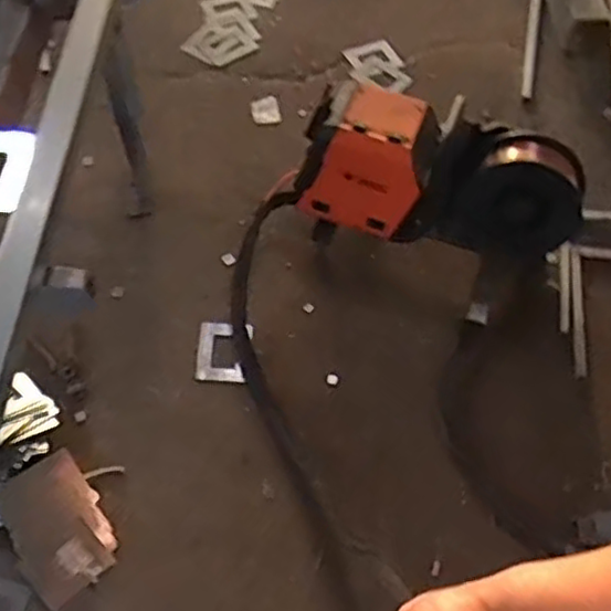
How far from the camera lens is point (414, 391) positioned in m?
1.611

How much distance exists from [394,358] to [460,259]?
0.912 ft

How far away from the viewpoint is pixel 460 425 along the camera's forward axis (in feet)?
5.220

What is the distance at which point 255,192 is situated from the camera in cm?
187.0

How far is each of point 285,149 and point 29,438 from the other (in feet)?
3.100

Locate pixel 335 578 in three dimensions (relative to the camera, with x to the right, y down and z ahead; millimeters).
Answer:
(56, 514, 1385)

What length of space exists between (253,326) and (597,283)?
82.8 centimetres

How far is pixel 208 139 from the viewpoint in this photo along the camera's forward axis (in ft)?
6.482

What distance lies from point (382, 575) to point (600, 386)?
763mm

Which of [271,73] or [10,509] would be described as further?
[271,73]

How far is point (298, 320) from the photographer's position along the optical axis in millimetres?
1701

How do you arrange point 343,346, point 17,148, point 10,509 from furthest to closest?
point 343,346 → point 10,509 → point 17,148

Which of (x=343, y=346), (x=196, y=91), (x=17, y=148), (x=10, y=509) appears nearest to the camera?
(x=17, y=148)

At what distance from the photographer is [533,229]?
1.646 meters

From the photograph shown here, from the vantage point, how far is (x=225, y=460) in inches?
60.74

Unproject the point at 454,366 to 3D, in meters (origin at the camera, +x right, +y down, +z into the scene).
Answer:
(0.330, 0.135, 1.648)

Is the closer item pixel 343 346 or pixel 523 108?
pixel 343 346

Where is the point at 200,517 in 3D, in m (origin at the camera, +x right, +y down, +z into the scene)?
(-0.207, 0.418, 1.456)

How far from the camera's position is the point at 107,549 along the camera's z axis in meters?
1.428

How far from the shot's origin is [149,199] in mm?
1868

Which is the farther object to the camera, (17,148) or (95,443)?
(95,443)

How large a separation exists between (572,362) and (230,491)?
2.725 ft

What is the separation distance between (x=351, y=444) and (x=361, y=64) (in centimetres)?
112.8
